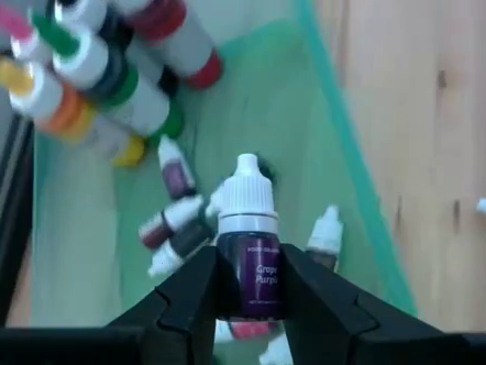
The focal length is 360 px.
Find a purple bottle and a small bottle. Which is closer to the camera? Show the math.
Purple bottle: at (249, 218), depth ≈ 9.6 cm
Small bottle: at (163, 225), depth ≈ 22.8 cm
Depths: 9.6 < 22.8
Answer: purple bottle
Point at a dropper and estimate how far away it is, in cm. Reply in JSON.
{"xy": [11, 76], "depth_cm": 18.8}
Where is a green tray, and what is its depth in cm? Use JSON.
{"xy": [271, 113], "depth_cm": 23.8}
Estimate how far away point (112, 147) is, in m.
0.245
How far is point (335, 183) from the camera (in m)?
0.209
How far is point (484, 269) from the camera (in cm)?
16.9
